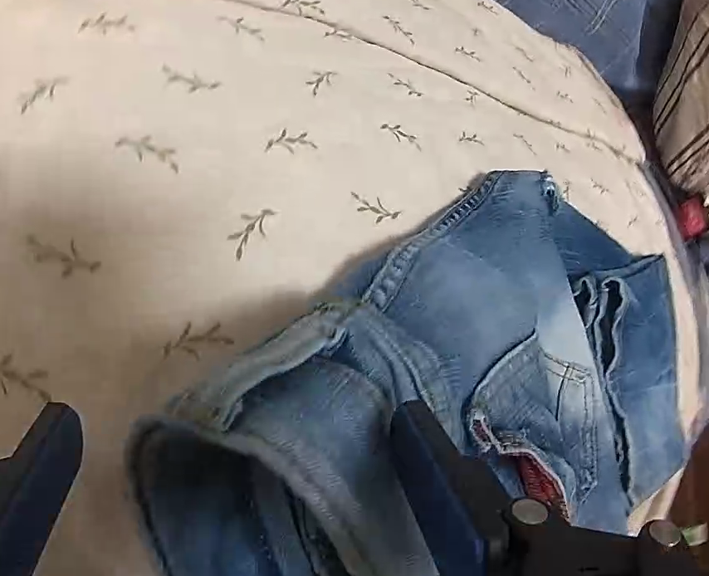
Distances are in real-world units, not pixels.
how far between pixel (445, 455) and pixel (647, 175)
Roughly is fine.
61 centimeters or so.

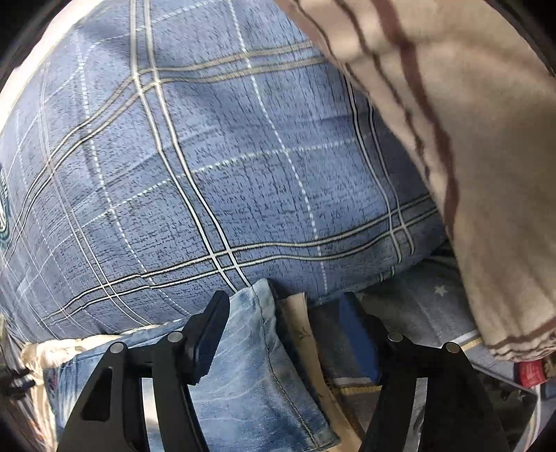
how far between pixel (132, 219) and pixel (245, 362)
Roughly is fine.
14 centimeters or so.

